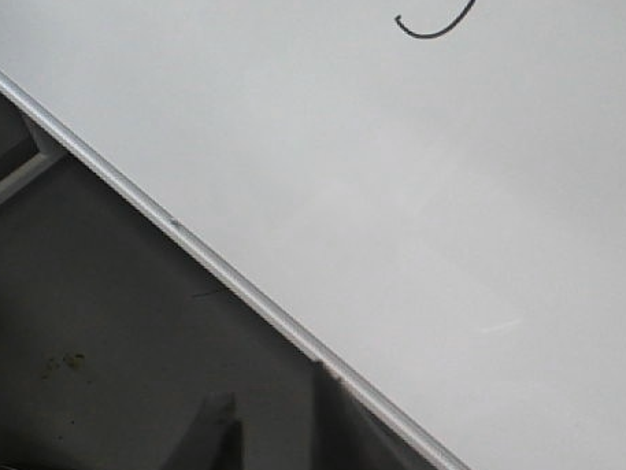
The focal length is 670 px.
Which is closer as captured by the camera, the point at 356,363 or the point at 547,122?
the point at 547,122

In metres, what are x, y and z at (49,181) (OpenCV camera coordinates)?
(-0.537, -0.109, 1.354)

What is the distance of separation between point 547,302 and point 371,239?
10.9 cm

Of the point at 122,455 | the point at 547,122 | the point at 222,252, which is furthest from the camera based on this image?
the point at 122,455

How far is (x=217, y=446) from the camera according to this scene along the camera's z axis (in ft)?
0.295

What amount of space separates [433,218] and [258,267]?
0.475 feet

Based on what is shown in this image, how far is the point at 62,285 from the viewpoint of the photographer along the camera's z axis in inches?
49.29

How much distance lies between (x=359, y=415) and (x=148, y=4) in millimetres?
432

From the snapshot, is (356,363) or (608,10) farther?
(356,363)

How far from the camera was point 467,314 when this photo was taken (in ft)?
1.347

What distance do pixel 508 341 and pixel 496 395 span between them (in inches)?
1.49

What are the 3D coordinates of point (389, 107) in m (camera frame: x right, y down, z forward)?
(0.044, -0.074, 0.399)

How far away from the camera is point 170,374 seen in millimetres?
1177

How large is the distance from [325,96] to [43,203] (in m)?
1.066

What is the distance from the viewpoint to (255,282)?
498mm

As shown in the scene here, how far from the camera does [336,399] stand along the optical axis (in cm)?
10.6

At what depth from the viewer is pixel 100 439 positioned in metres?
1.123

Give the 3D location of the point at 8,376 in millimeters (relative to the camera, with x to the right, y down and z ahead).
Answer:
(-542, 251, 1169)

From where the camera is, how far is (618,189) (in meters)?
0.347

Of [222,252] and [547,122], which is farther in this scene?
[222,252]

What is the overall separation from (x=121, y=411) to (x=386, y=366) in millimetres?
820

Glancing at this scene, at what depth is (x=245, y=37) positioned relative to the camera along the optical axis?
43.7cm

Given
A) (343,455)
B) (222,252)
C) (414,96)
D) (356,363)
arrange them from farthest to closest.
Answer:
(222,252), (356,363), (414,96), (343,455)
